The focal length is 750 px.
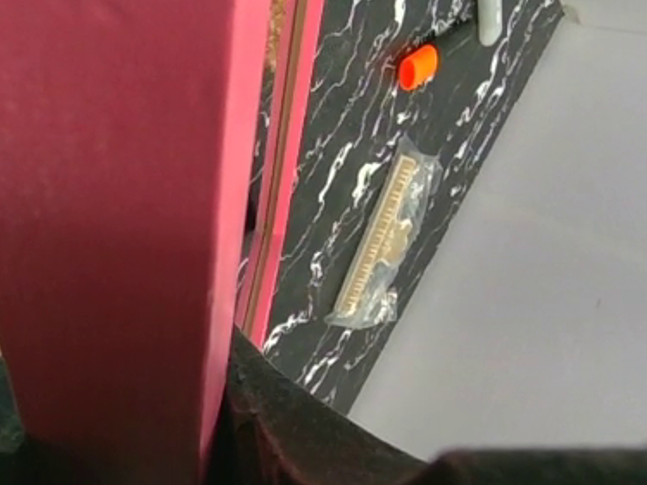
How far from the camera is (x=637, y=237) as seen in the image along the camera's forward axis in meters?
0.84

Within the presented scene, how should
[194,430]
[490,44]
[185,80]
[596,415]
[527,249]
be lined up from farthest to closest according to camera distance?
[527,249]
[596,415]
[490,44]
[194,430]
[185,80]

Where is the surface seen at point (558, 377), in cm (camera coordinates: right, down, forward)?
(23.1, 13.7, 83.5)

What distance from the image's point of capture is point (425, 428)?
86.7 cm

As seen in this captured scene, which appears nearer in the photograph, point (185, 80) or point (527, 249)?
point (185, 80)

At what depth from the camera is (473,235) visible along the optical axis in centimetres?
90.3

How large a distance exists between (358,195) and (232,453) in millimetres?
565

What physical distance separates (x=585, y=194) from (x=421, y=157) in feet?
0.90

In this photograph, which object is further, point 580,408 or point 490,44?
point 580,408

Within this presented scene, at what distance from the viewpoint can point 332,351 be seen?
2.407ft

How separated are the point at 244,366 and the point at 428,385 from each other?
793 mm

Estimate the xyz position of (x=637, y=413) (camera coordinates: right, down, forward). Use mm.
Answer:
(293, 164, 803)

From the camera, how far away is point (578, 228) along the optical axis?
0.86m

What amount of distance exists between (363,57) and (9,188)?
0.52m

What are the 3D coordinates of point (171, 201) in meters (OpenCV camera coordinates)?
(-0.012, -0.003, 0.058)

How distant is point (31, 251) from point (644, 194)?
864mm

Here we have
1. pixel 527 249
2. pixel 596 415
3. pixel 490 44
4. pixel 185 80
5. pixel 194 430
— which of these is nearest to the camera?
pixel 185 80

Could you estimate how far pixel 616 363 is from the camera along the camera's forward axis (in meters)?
0.82

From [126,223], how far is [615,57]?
92.2cm

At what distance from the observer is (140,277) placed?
0.06 m

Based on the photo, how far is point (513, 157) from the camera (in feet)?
2.99

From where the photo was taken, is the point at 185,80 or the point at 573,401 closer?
the point at 185,80

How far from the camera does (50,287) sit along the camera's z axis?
0.211 feet
